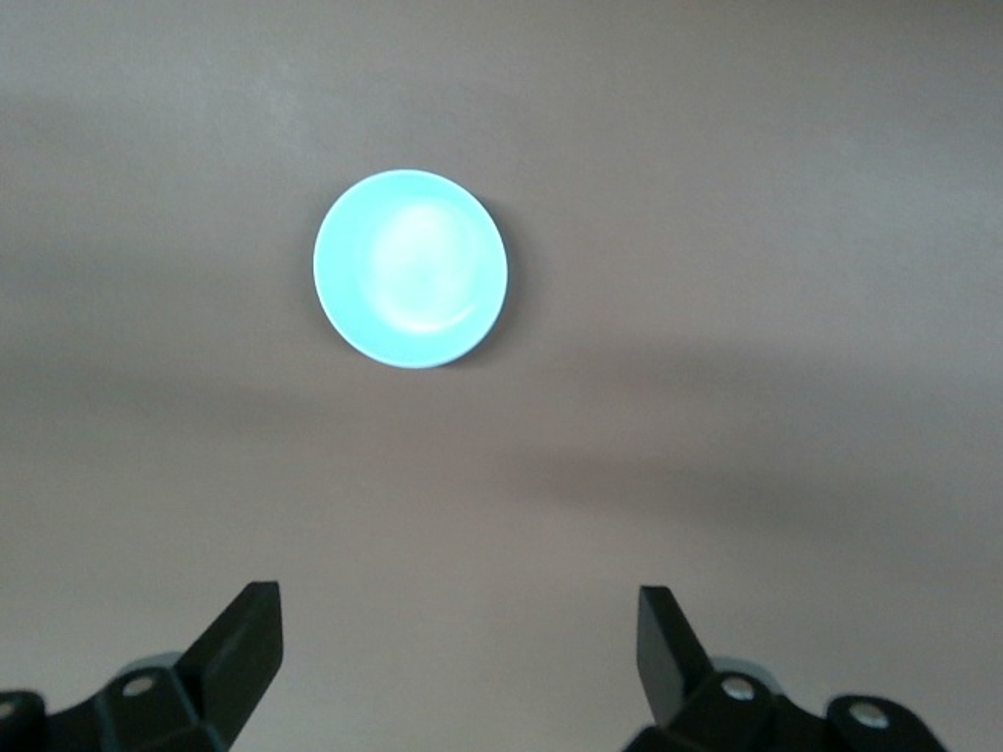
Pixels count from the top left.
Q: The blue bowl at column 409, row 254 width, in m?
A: 0.121
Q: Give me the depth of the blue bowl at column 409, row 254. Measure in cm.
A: 40.5
